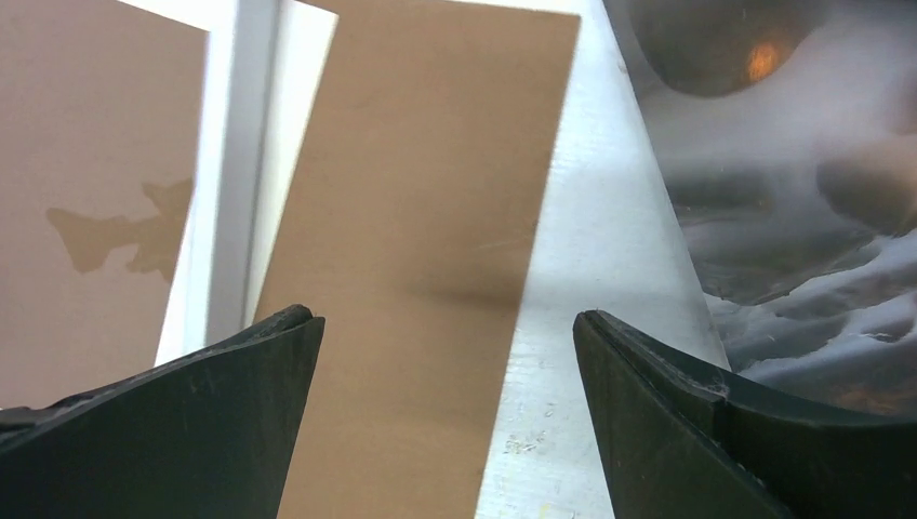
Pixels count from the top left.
| the orange glow left-right offset relative to the gripper | 12 cm right |
| the brown board at column 402, row 251 left-right offset relative to the gripper | 2 cm left |
| fingers to the orange glow forward along the approach axis | 9 cm |
